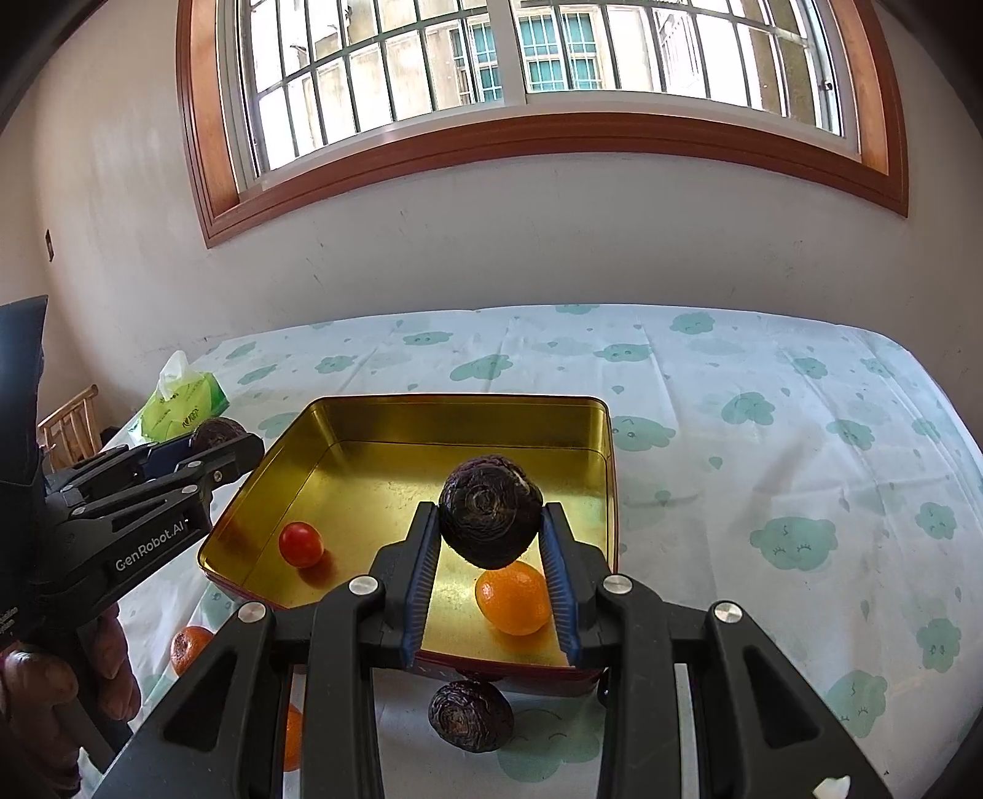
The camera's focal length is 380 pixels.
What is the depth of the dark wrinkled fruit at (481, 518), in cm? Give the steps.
True size ≈ 3.3 cm
Endpoints: (456, 550), (521, 471)
Size in the image = sqrt((521 - 456)^2 + (550 - 471)^2) = 102 px
Depth = focal length * true size / size in the image = 380 * 3.3 / 102 = 12.3 cm
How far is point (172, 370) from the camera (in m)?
0.342
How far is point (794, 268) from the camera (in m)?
0.458
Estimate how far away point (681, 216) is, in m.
0.480
